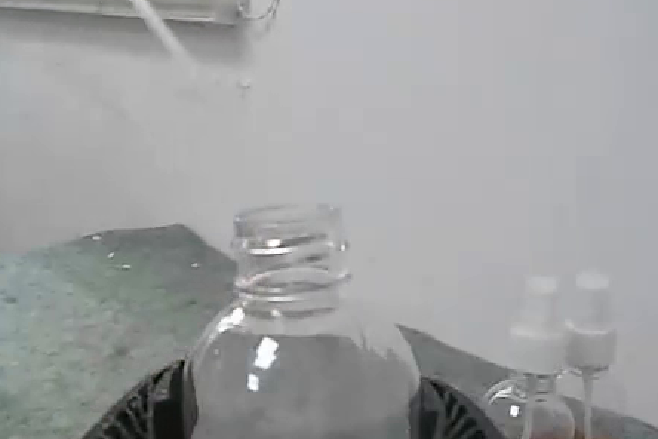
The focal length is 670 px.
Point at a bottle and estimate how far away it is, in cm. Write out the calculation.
Pixel: (301, 387)
Opposite edges: (193, 408), (417, 405)
Apparent size = √((417 − 193)² + (408 − 405)²) = 224 px
Real size ≈ 4.0 cm
Distance = focal length × real size ÷ apparent size = 670 × 4.0 ÷ 224 = 12.0 cm
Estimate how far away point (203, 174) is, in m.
0.790
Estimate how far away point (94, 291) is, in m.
0.684
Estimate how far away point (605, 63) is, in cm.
47.4
